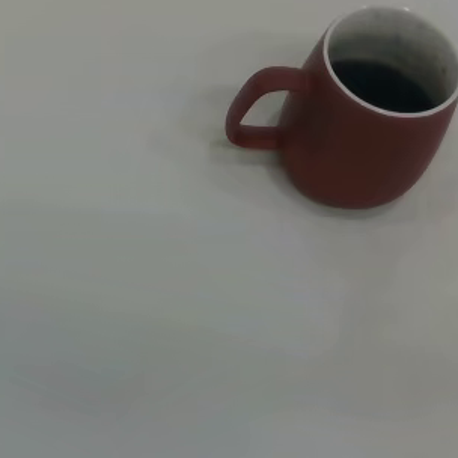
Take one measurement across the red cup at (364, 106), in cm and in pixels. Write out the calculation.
Physical span ~ 8.8 cm
Edges: (305, 64), (432, 155)
Apparent span = sqrt((432 - 305)**2 + (155 - 64)**2) = 156 px
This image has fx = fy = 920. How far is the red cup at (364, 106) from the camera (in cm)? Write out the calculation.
Distance = focal length * physical span / apparent span = 920 * 8.8 / 156 = 51.9 cm
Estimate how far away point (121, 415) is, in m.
0.502
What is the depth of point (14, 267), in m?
0.537
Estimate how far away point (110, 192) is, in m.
0.565
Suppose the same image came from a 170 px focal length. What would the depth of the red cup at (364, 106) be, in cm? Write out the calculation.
Distance = focal length * physical span / apparent span = 170 * 8.8 / 156 = 9.6 cm
